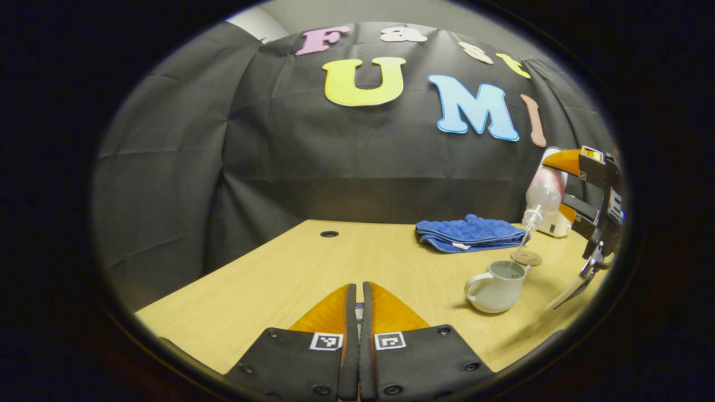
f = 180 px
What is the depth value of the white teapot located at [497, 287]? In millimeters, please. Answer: 151
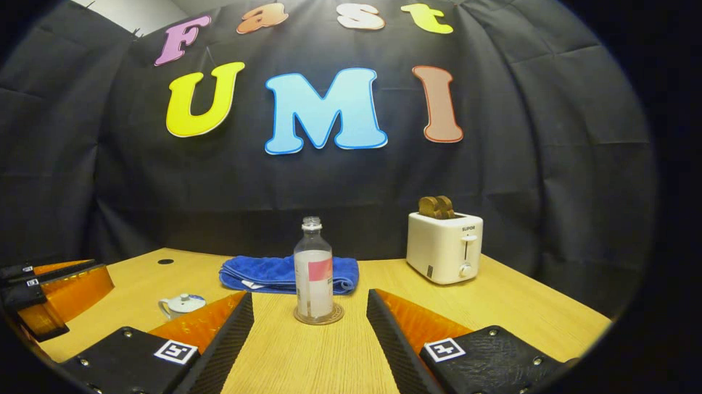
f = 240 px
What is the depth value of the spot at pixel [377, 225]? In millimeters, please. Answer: 597
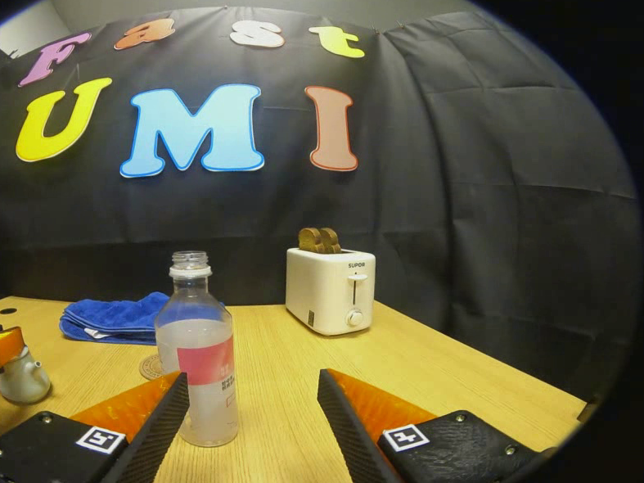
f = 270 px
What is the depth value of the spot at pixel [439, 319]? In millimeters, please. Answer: 563
